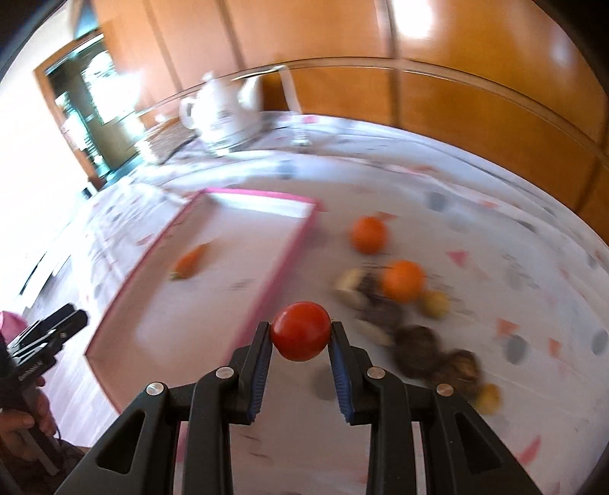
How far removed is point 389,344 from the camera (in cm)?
16.9

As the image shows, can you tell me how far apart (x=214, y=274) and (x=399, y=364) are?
0.689 feet

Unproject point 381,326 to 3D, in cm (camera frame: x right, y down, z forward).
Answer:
(6.1, 4.5, 16.4)

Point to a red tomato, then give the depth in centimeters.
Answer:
[300, 330], 10.6 centimeters

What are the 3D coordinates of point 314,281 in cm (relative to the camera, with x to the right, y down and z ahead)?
(1.4, 1.6, 23.2)

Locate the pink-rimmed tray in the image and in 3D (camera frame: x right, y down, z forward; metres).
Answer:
[293,243], at (-0.006, -0.021, 0.226)

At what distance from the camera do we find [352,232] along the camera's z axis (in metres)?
0.26

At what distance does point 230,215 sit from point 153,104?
1.06 metres

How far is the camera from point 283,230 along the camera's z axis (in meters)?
0.27

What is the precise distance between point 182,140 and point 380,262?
2.268ft

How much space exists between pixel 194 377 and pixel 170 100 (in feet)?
3.39

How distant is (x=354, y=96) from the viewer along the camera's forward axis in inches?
13.78

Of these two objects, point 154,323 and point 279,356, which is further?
point 154,323

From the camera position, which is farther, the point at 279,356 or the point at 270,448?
the point at 279,356

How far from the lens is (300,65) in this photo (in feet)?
1.15

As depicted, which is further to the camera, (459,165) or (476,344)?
(459,165)

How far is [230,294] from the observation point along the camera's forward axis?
23.3 centimetres

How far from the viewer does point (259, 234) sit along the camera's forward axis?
0.908 feet

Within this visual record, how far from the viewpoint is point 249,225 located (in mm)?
290
